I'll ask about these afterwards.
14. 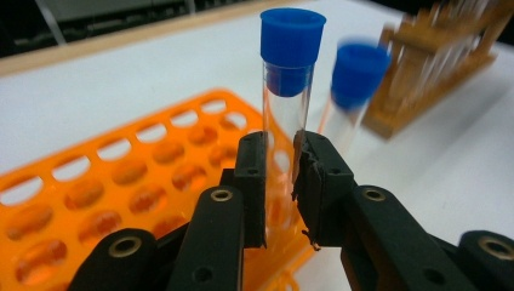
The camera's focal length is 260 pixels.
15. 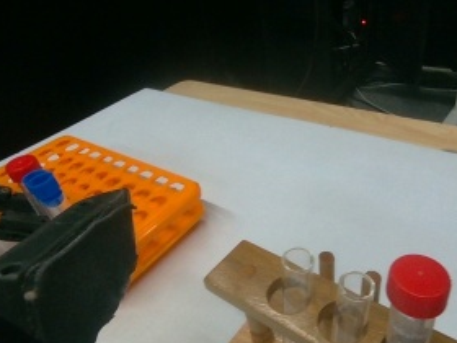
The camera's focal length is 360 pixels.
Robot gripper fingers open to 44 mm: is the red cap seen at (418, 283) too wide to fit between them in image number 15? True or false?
False
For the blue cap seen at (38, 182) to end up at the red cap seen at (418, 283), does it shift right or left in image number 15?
right
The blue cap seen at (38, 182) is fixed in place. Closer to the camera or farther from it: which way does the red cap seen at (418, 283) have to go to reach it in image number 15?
farther
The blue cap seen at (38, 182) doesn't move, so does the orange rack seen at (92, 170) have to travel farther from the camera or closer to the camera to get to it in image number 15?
closer
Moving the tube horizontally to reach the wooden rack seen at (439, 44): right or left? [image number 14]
right
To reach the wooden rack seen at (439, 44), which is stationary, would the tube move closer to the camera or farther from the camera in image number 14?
farther
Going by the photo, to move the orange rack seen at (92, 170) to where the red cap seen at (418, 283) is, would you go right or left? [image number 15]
right
